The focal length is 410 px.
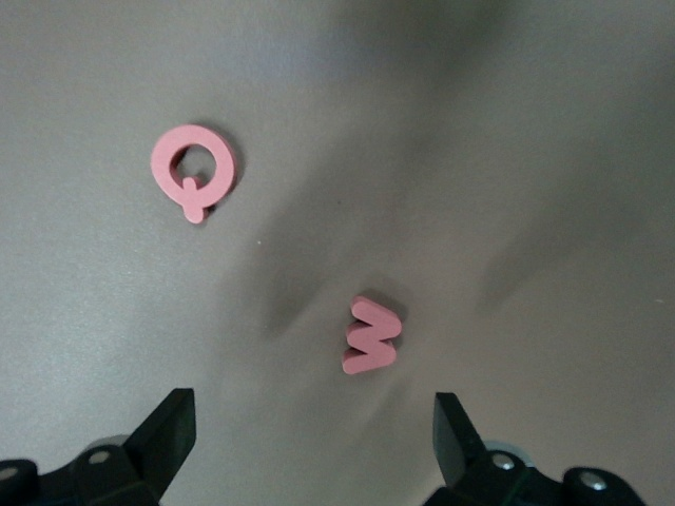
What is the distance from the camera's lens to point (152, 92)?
16.0 centimetres

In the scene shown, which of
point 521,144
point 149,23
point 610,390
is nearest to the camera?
point 149,23

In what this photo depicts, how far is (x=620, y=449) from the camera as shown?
0.22 meters

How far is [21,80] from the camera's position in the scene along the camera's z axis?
0.512 ft

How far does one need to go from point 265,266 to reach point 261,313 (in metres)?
0.02

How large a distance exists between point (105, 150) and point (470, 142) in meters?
0.15

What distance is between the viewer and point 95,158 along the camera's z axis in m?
0.16

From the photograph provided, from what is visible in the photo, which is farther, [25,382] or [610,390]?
[610,390]

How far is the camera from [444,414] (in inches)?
5.21

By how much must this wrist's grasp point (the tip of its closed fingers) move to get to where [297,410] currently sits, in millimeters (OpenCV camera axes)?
(-10, 12, 33)

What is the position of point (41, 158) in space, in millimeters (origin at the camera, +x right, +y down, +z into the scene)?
(-120, -40, 163)

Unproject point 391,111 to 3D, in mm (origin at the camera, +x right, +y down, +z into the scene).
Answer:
(21, -61, 169)

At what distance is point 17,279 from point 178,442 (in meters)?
0.10

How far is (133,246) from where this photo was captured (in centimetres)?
17.3

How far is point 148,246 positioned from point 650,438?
0.27 metres

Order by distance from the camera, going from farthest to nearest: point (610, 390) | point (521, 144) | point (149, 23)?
point (610, 390)
point (521, 144)
point (149, 23)

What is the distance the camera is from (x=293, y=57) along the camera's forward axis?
0.16 meters

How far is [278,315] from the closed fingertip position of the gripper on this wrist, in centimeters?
4.5

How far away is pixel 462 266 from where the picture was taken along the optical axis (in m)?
0.19

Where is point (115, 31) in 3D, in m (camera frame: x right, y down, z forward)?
(-0.086, -0.086, 0.155)

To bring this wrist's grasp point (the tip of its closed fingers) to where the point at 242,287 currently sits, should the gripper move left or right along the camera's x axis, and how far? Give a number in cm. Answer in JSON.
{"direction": "left", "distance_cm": 3.3}

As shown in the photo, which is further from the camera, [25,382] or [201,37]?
[25,382]

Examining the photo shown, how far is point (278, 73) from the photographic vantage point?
0.533ft

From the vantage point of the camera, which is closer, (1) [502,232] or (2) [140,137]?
(2) [140,137]

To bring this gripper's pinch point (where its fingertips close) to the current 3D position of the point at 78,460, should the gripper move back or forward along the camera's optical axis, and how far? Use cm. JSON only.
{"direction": "back", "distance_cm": 5.6}

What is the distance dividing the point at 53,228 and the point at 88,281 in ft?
0.09

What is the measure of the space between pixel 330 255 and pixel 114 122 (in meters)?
0.10
